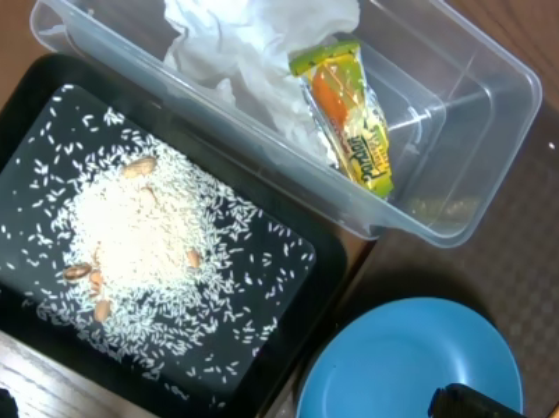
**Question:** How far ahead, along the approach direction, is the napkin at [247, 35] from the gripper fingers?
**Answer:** Approx. 11.7 inches.

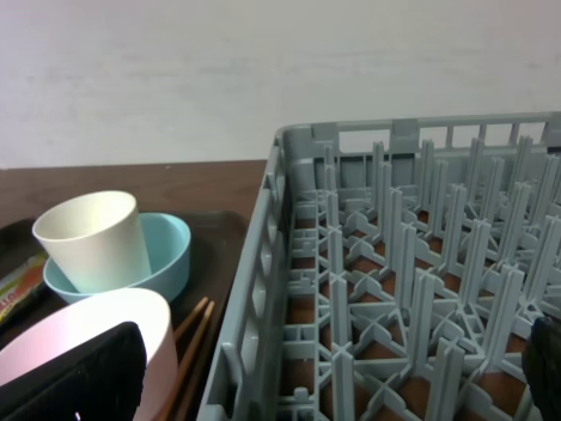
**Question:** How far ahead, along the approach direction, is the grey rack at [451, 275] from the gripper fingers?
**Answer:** Approx. 8.6 inches.

